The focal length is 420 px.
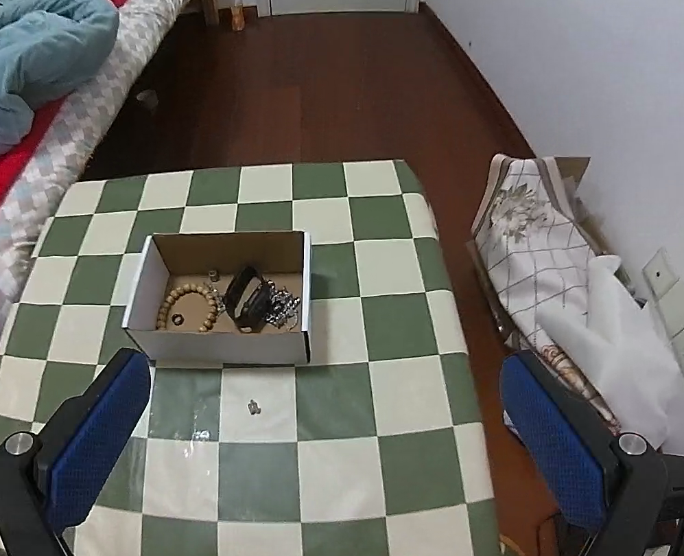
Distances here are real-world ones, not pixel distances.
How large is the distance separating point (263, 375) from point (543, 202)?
0.719 m

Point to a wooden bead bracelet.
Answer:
(189, 308)

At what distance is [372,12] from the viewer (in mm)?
2129

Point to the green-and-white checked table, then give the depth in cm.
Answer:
(328,457), 37.9 cm

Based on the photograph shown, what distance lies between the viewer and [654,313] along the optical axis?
722 mm

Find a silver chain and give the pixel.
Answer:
(285, 308)

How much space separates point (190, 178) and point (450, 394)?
46.7 cm

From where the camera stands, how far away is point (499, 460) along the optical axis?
79.3cm

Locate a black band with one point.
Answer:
(245, 298)

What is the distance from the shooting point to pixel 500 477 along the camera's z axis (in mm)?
771

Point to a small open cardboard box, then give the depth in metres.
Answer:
(216, 344), 0.393 metres

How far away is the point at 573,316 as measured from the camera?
71.1cm

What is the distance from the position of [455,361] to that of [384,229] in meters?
0.197

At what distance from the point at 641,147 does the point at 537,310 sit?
17.32 inches

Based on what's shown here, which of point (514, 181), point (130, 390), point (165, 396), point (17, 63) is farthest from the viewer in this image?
point (514, 181)

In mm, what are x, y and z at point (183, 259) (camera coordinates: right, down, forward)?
(-184, -20, 470)

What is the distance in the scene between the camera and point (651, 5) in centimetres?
56.0

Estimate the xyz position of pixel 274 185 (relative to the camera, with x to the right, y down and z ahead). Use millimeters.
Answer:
(-97, -130, 587)

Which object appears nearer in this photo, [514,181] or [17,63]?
[17,63]

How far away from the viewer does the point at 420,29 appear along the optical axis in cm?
199.8

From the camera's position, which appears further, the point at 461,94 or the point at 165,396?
the point at 461,94

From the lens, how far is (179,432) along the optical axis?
15.18 inches
